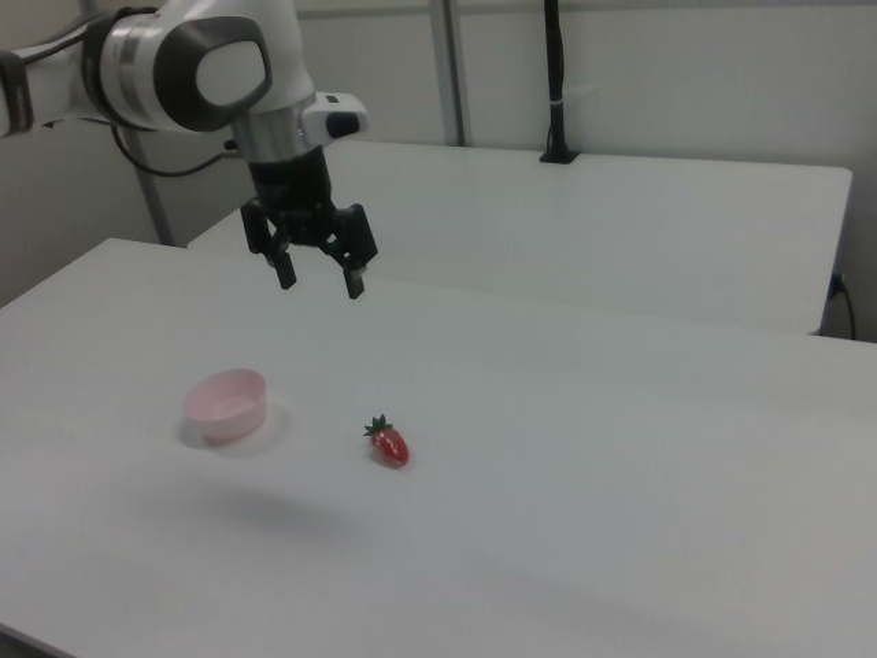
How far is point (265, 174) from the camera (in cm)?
80.2
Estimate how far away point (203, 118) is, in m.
0.687
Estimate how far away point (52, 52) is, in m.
0.697
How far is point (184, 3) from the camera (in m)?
0.681
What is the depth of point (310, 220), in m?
0.846
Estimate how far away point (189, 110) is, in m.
0.676
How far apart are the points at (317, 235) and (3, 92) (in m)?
0.305
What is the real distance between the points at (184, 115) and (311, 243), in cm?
21.8
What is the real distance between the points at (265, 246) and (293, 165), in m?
0.137
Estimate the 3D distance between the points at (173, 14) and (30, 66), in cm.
12.4
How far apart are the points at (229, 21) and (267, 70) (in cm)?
5.1
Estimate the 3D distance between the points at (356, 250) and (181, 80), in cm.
24.6
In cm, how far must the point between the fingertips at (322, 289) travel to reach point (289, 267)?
4.7
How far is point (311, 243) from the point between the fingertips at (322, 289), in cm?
6.8
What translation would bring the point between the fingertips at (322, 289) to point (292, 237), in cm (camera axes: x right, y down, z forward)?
-2.6, -5.3, -4.1
